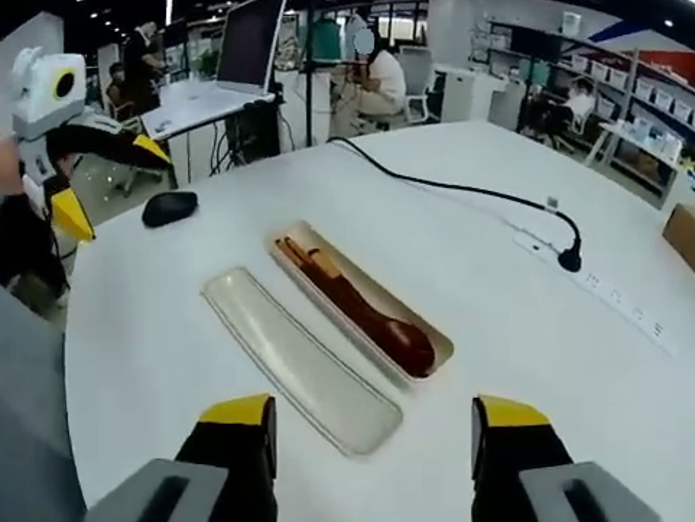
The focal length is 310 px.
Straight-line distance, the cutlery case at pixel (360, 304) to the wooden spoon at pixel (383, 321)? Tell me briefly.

About 1.2 inches, straight-line.

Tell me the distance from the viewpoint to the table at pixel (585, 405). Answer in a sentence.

It's roughly 7.5 inches from the lens.

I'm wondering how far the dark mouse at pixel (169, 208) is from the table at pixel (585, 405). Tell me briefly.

22.7 inches or so.

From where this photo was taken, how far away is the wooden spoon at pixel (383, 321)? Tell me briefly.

Around 10.2 inches.

